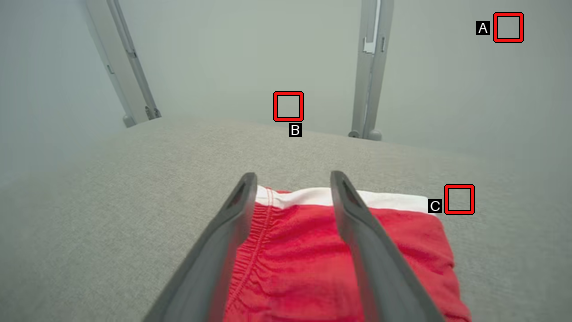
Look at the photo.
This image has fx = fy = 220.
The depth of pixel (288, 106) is 77.2 cm.
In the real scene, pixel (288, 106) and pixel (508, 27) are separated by 58.3 cm, point to point.
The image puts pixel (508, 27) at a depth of 43.7 cm.
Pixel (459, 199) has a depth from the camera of 23.9 cm.
